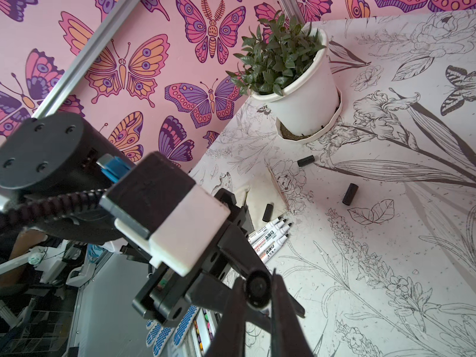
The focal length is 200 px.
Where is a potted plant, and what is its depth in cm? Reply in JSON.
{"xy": [286, 76], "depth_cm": 35.5}
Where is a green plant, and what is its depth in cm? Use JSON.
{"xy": [278, 60], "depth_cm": 34.9}
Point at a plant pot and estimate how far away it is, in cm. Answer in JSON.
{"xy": [306, 107], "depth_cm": 38.7}
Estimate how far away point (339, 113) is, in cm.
42.5
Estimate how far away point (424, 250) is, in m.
0.258
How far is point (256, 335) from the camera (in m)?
0.334
